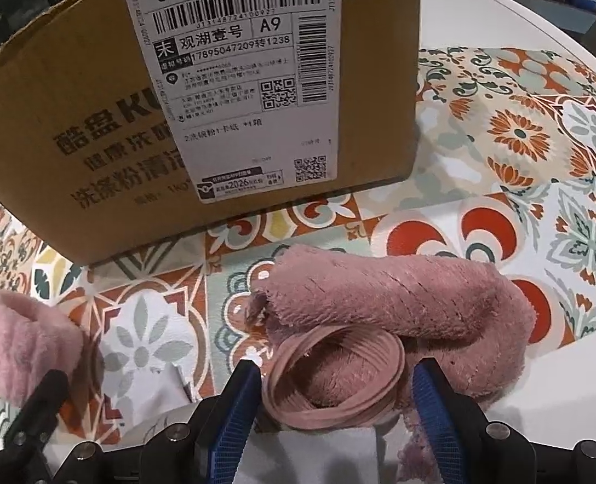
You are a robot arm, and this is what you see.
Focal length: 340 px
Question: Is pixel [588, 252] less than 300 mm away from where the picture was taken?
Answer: Yes.

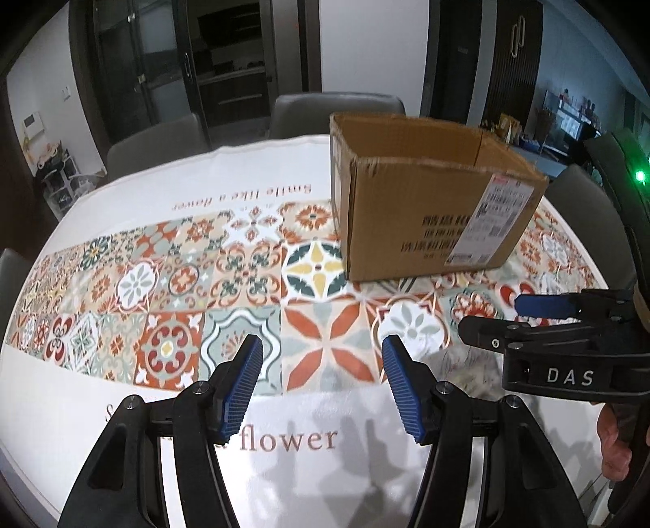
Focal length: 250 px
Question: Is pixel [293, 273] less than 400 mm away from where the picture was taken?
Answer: Yes.

